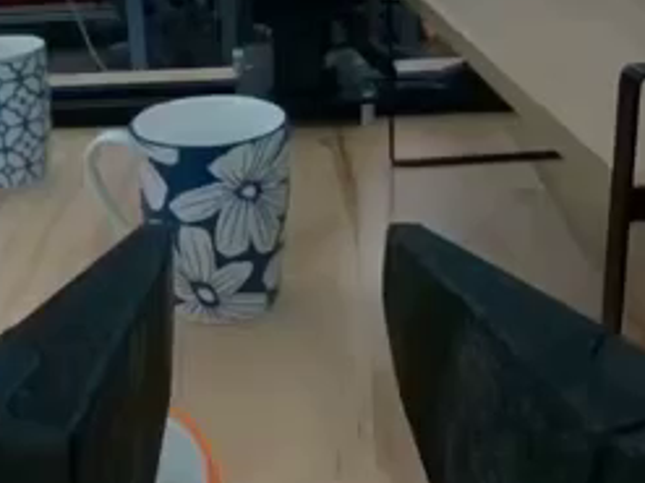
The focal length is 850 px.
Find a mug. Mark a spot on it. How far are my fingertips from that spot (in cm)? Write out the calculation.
Where the fingertips would meet: at (296, 272), depth ≈ 11.0 cm
Mug: at (207, 139), depth ≈ 43.3 cm
Forward = object depth − fingertip depth = 43.3 − 11.0 = 32.3 cm
Right of the fingertips ≈ -1.5 cm
Down from the fingertips ≈ -1.1 cm
Total distance = √(forward² + right² + down²) = √(32.3² + (-1.5)² + (-1.1)²) = 32.4 cm
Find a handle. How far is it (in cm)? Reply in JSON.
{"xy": [116, 137], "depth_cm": 46.2}
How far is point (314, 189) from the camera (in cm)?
62.0
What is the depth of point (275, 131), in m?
0.424
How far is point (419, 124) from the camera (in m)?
0.742
